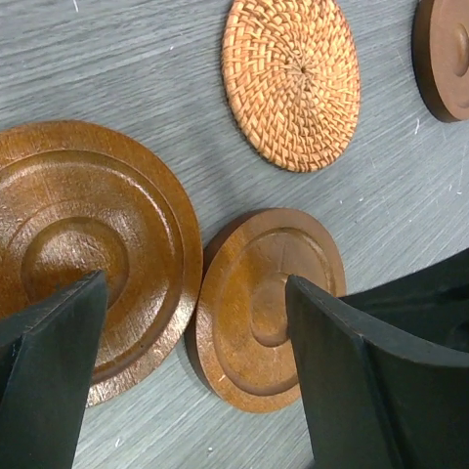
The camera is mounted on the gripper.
Q1. How far laterally do the gripper fingers have to travel to be aligned with the woven coaster at [290, 63]? (Unit: centimeters) Count right as positive.
A1. 5.0

